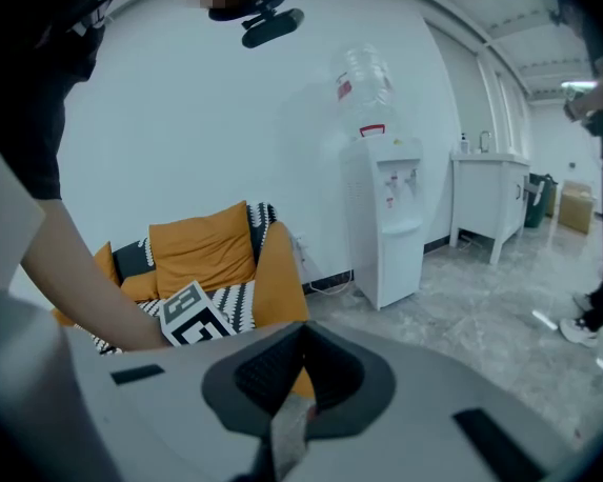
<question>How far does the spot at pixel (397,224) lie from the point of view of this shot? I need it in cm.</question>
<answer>About 62.6 cm.</answer>
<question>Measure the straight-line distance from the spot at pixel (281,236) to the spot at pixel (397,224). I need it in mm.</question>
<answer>About 497 mm.</answer>
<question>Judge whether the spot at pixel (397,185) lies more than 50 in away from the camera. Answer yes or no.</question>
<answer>No.</answer>
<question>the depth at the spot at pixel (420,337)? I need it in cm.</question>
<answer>About 55.3 cm.</answer>
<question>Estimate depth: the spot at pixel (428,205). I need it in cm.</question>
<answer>About 101.2 cm.</answer>
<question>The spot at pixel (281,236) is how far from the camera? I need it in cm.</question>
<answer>About 58.7 cm.</answer>
